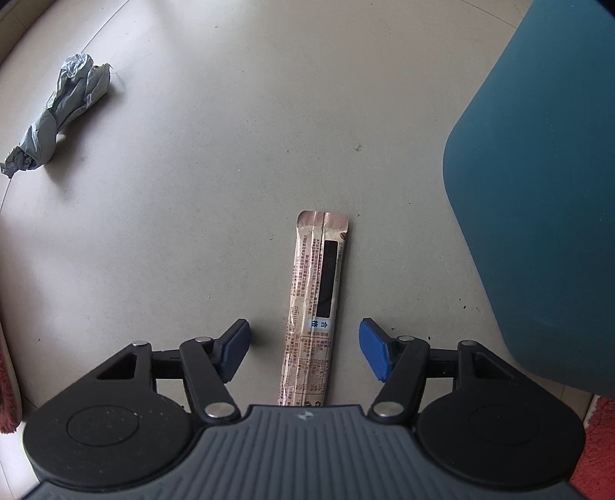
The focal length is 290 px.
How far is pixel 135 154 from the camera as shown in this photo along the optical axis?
16.4cm

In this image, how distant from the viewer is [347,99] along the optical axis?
17.1 cm

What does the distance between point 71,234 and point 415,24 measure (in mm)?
340

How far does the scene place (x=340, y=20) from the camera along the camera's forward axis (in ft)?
0.615

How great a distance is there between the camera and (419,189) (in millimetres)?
161

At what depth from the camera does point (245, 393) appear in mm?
142

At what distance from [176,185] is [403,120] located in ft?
0.498

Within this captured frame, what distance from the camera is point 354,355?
14.7cm

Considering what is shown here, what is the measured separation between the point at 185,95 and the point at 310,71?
92 millimetres

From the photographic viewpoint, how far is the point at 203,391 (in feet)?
0.215

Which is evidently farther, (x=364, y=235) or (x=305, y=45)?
(x=305, y=45)

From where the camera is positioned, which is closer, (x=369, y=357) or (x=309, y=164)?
(x=369, y=357)

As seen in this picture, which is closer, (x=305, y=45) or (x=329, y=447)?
(x=329, y=447)

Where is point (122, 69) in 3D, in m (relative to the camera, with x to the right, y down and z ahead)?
(-0.168, -0.168, 0.179)

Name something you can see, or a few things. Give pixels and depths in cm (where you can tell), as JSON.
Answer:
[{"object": "long pinkish sachet wrapper", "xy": [313, 304], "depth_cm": 14.3}, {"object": "teal trash bin", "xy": [538, 192]}, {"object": "red mat", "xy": [600, 442]}]

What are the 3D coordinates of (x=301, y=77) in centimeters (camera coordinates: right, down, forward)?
(-0.4, -12.4, 17.4)

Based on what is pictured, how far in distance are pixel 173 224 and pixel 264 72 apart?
0.125 m

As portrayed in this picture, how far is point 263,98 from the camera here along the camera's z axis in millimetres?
171
